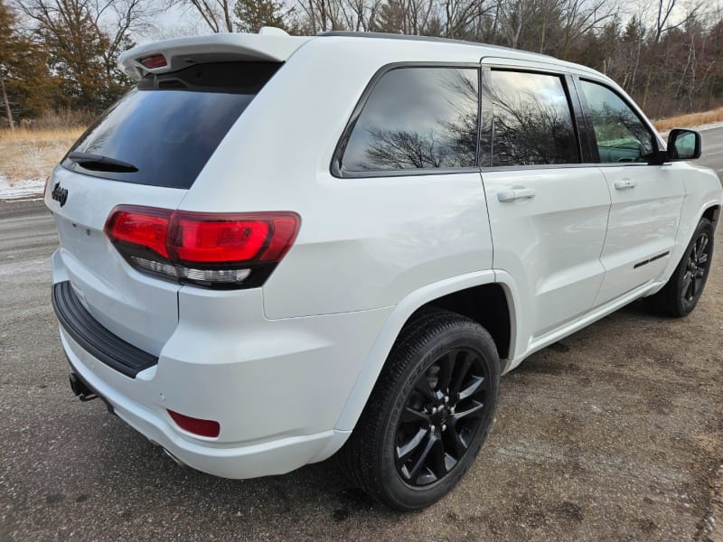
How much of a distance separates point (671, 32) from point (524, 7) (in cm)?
1528

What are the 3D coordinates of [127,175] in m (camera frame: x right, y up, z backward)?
(-0.83, 0.34, -1.73)

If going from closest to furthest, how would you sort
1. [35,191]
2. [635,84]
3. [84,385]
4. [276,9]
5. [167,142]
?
[167,142] < [84,385] < [35,191] < [276,9] < [635,84]

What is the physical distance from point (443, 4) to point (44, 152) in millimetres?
28932

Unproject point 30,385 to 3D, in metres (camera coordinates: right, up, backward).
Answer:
(-2.05, -0.71, -3.00)

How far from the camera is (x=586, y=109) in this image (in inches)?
108

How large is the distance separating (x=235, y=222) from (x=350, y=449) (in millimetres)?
998

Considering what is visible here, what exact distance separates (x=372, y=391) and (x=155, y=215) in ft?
3.20

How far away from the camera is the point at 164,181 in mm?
1589

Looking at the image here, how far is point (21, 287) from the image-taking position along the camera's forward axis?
477 cm

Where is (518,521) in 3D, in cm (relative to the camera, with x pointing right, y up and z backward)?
(64, -103, -199)

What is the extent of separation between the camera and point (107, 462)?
2.31 meters

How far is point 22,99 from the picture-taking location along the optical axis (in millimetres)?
26125

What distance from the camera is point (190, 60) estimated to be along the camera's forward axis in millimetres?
1809

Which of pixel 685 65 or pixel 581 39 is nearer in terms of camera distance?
pixel 581 39

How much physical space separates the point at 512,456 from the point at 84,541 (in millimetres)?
1885

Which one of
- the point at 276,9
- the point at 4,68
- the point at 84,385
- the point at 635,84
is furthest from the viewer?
the point at 635,84

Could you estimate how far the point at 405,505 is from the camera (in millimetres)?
1967

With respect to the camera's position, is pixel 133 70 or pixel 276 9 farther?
pixel 276 9

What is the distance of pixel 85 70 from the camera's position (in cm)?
3073

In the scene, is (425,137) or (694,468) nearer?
(425,137)

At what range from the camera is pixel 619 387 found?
9.82 ft

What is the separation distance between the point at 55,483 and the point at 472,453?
6.19 ft
